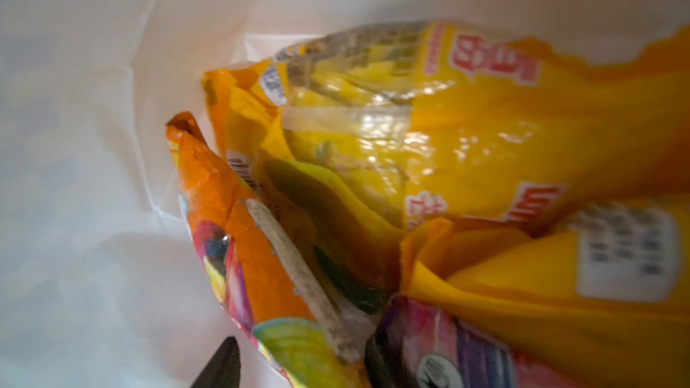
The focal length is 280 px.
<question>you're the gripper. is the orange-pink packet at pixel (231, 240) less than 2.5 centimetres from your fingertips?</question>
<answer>No</answer>
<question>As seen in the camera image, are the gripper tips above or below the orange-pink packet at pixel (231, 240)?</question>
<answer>Below</answer>
